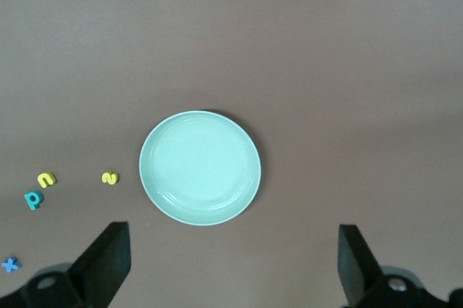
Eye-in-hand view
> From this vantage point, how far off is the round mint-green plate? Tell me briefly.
Depth: 592 mm.
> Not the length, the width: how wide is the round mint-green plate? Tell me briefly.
Around 196 mm across.
